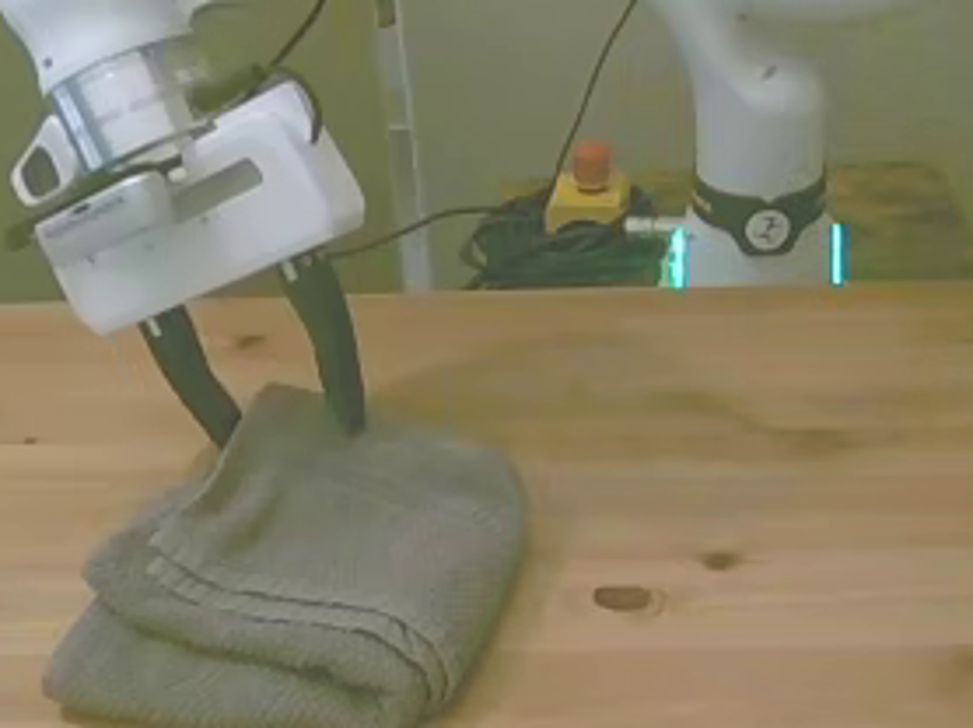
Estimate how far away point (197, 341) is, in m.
0.785
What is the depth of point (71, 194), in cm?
74.0
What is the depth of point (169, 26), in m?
0.706
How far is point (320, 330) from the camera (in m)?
0.726
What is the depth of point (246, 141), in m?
0.689
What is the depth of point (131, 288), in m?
0.760
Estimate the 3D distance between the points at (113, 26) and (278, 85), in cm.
8.8
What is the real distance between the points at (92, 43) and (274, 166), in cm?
10.9
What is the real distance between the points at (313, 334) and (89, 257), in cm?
14.4
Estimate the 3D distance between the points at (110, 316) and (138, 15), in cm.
17.3
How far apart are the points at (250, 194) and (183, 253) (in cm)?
6.1
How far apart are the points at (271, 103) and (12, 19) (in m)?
0.139
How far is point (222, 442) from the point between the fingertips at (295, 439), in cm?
4.5
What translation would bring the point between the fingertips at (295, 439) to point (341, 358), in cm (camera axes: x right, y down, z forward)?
3.1, -4.4, -3.4
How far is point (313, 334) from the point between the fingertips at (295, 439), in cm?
7.7
